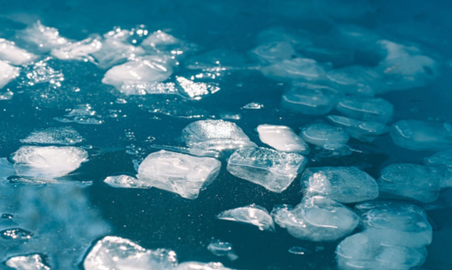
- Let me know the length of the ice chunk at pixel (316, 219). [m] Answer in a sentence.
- My estimate is 0.050 metres.
